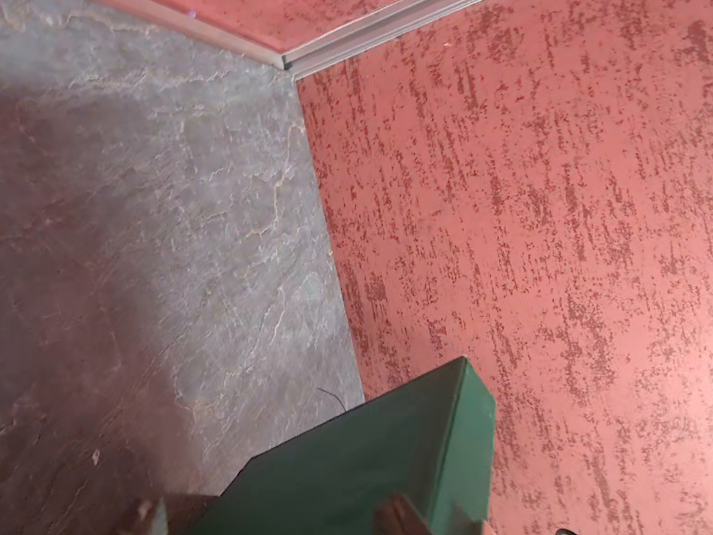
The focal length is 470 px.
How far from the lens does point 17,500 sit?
21.3 centimetres

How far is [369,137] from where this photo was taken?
0.701 meters

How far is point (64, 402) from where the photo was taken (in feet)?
0.806

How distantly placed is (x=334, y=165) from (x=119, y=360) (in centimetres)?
49.6

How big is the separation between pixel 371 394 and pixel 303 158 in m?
0.373

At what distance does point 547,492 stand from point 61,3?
2.587 feet

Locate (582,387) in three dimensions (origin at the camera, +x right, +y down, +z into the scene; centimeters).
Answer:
(28.6, 14.7, 69.1)

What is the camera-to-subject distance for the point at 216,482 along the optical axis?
0.365 metres

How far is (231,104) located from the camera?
0.473 metres

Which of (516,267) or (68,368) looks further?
(516,267)

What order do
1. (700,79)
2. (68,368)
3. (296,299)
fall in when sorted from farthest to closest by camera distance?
(700,79)
(296,299)
(68,368)

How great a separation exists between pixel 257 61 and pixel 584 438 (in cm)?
62.8

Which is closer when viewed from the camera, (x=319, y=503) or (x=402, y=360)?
(x=319, y=503)

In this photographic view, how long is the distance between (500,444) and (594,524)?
146 millimetres

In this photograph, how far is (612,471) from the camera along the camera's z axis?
2.306ft

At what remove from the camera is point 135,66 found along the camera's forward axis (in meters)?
0.342

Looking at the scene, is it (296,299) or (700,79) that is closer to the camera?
(296,299)

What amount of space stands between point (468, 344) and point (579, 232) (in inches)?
7.84

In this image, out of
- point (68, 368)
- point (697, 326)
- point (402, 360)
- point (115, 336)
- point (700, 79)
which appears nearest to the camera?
point (68, 368)

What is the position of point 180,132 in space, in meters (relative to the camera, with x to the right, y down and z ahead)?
(-0.153, -0.109, 0.383)

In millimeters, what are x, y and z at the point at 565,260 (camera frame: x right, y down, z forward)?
(259, -10, 666)

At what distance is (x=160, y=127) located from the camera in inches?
14.21

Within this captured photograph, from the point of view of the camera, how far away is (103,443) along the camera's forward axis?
26.7 cm
